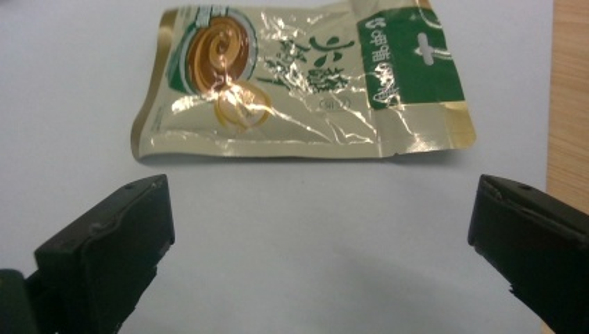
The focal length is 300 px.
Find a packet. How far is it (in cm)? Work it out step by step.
Pixel: (325, 81)
Endpoints: (152, 79), (457, 79)
Size in pixels = 457 - 152 = 305 px
Actual size ~ 17.6 cm
Depth = focal length * actual size / size in pixels = 300 * 17.6 / 305 = 17.3 cm
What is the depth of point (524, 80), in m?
0.190
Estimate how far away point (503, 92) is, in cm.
18.6
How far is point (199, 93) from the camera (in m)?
0.166
